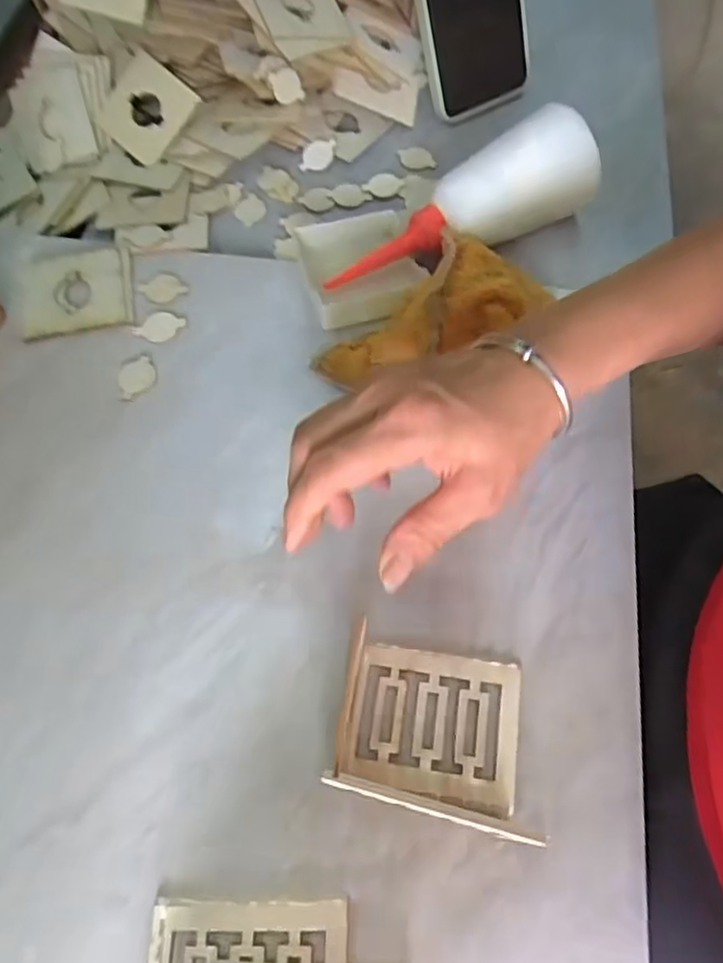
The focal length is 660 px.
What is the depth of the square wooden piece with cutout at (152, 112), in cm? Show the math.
Edges: (171, 73), (119, 145)
True span ≈ 6.7 cm
Apparent span = √((171 - 119)² + (145 - 73)²) = 89 px
Distance from the camera = focal length · true span / apparent span = 660 · 6.7 / 89 = 49.7 cm
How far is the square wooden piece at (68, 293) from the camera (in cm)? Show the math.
Edges: (17, 302), (132, 283)
True span ≈ 7.6 cm
Apparent span = √((132 - 17)² + (302 - 283)²) = 117 px
Distance from the camera = focal length · true span / apparent span = 660 · 7.6 / 117 = 42.9 cm
